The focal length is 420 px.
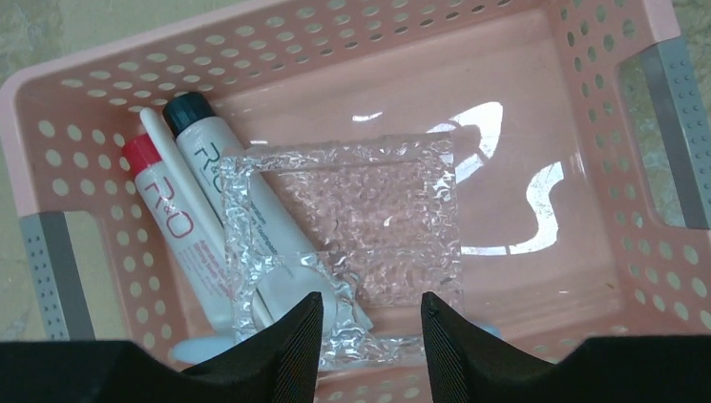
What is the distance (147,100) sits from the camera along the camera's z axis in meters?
0.245

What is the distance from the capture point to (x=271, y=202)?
23.9 cm

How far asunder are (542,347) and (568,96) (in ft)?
0.494

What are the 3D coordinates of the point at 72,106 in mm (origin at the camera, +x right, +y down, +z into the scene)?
(-146, -49, 219)

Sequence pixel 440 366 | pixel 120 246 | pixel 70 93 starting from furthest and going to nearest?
pixel 120 246 → pixel 70 93 → pixel 440 366

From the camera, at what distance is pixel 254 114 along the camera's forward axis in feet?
0.866

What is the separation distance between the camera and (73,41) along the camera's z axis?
0.281m

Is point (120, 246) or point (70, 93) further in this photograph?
point (120, 246)

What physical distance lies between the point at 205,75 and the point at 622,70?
0.221m

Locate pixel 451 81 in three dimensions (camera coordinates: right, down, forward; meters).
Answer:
(0.059, -0.073, 0.250)

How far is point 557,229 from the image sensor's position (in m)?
0.244

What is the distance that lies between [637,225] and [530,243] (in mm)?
58

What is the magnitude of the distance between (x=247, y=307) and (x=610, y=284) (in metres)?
0.215

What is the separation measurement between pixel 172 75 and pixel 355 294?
15.0 centimetres

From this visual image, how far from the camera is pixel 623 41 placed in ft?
0.588

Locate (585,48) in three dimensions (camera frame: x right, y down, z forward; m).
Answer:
(0.122, -0.081, 0.210)

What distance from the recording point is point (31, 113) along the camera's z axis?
20.1cm

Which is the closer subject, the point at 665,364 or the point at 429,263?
the point at 665,364

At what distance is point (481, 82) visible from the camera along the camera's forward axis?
24.8 centimetres

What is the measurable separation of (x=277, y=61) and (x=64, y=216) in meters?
0.132

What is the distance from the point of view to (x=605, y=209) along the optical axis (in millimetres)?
233

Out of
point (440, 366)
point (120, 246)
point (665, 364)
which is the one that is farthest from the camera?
point (120, 246)

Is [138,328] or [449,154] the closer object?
[449,154]
